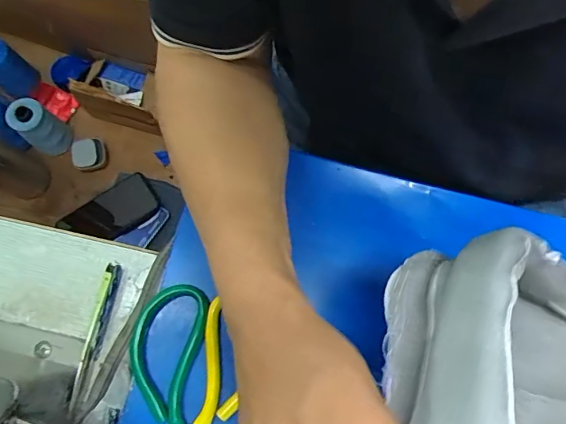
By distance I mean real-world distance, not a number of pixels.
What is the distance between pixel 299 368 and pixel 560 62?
0.687ft

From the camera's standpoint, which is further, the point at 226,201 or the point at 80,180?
the point at 80,180

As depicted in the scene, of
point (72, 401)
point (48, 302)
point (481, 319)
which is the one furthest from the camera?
point (48, 302)

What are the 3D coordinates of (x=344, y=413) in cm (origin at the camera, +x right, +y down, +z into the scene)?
(2.6, 8.6, 19.2)

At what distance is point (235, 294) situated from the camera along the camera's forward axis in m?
0.23

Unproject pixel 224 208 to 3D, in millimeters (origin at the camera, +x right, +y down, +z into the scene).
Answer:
(-33, -2, 259)

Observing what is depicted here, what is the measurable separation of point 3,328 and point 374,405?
327 millimetres

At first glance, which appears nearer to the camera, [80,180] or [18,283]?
[18,283]

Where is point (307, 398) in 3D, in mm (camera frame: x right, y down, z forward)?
(10, 80, 194)

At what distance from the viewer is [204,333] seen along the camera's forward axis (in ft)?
1.17

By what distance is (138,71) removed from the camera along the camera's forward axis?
0.80m

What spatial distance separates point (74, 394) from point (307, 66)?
30.4 cm

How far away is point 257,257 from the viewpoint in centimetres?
23.5

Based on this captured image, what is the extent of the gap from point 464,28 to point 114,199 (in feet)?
2.28

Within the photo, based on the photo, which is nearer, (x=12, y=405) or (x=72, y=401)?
(x=12, y=405)

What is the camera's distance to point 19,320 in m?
0.38

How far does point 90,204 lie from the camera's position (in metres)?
0.80

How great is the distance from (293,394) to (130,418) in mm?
201

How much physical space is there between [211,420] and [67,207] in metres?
0.57

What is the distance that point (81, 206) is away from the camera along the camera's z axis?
2.614 ft

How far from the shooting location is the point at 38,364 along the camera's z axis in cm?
36.2

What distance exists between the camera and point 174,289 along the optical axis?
1.181ft

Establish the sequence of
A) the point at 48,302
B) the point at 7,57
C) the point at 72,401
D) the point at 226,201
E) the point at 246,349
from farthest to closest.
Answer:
the point at 7,57 → the point at 48,302 → the point at 72,401 → the point at 226,201 → the point at 246,349
